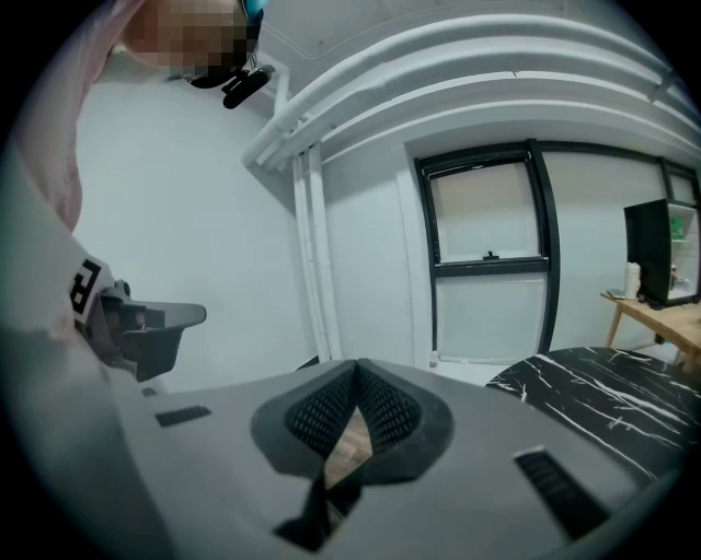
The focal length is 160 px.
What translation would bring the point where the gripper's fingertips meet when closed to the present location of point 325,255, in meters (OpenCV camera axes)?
(-0.199, -0.233, 1.050)

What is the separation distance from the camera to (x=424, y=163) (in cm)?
109.2

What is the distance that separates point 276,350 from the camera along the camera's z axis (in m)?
1.309

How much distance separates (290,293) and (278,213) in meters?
0.749

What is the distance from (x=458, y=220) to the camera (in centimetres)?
110.1

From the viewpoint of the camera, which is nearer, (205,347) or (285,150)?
(205,347)

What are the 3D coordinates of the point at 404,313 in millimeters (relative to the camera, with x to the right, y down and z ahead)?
(347, 229, 1121)

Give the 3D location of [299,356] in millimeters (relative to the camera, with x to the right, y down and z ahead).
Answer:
(-546, 744, 1510)

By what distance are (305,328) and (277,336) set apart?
31.4 centimetres

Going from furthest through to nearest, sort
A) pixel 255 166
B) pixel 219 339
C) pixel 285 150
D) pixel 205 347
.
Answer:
1. pixel 255 166
2. pixel 285 150
3. pixel 219 339
4. pixel 205 347

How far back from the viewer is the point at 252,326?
45.30 inches

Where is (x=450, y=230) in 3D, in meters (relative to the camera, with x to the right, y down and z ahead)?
(0.738, -0.390, 1.149)

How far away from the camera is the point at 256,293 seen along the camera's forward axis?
120.6 cm

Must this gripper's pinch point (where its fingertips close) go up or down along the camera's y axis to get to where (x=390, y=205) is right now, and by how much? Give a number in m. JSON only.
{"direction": "up", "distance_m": 0.559}

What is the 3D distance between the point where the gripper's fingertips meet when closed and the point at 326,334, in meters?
1.240

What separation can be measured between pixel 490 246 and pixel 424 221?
531 mm

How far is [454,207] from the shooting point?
109.6 cm

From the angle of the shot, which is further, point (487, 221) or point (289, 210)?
point (289, 210)

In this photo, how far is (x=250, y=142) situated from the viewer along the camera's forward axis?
1080 mm

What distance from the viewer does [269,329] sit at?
127.6 centimetres

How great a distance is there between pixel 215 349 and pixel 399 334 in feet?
4.331

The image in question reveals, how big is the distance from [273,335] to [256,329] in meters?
0.162

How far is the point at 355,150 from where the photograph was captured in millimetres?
1086

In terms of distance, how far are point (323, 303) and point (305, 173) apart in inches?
40.86

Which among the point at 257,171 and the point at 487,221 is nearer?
the point at 487,221

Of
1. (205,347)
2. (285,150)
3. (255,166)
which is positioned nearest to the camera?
(205,347)

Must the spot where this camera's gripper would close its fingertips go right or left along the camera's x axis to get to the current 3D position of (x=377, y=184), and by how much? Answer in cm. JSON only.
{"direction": "right", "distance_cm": 16.2}
